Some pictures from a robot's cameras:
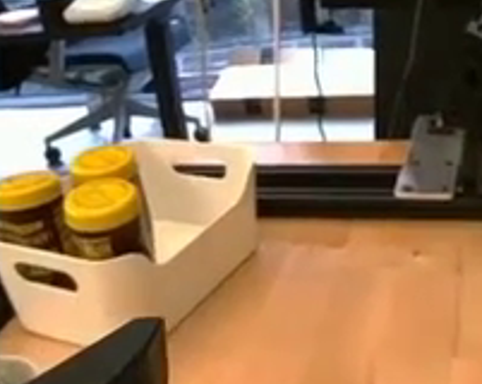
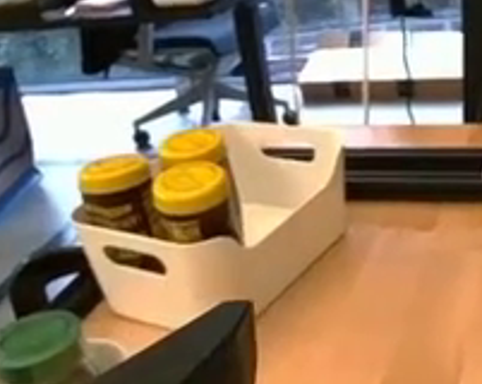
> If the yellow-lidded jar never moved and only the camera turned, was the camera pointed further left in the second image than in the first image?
yes
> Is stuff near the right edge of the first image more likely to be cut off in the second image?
yes
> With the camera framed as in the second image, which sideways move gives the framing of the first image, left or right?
right
